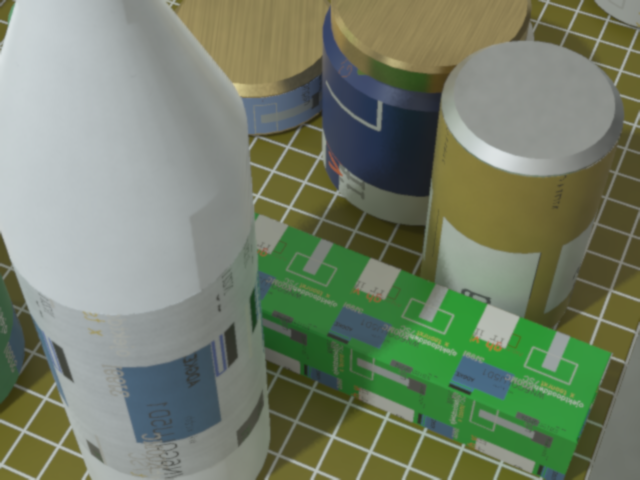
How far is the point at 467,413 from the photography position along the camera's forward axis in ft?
1.51

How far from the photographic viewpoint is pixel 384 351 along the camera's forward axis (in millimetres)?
463

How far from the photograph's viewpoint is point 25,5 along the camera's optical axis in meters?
0.28

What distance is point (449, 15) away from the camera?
0.48 meters

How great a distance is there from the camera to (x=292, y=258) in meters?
0.49

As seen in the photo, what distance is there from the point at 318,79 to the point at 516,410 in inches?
7.74

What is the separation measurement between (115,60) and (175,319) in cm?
9.1

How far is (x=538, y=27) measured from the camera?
2.049ft

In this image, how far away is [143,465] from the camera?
0.42m

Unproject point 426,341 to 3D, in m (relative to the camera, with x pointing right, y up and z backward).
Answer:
(0.042, -0.040, -0.466)

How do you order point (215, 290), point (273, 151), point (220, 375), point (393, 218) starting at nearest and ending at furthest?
point (215, 290), point (220, 375), point (393, 218), point (273, 151)

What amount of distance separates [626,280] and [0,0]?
1.172ft

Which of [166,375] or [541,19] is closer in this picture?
[166,375]

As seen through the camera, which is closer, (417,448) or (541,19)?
(417,448)

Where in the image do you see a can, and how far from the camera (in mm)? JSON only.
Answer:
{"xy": [519, 175], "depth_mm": 415}

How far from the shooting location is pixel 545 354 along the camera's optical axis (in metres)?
0.46

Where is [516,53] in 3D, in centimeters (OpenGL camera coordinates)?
(7.3, 6.9, -44.3)

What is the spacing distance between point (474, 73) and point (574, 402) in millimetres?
129
